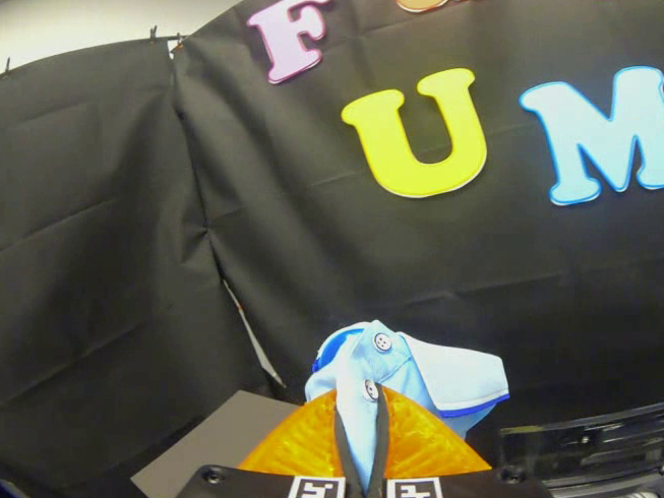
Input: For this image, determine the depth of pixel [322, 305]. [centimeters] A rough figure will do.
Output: 89 centimeters
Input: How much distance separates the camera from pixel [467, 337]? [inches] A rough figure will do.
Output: 31 inches
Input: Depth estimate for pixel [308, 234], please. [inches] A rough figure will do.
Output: 34 inches
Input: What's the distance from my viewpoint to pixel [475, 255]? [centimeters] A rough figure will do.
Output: 72 centimeters
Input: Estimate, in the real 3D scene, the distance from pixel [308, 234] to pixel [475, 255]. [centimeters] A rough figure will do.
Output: 42 centimeters
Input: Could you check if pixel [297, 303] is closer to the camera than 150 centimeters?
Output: yes
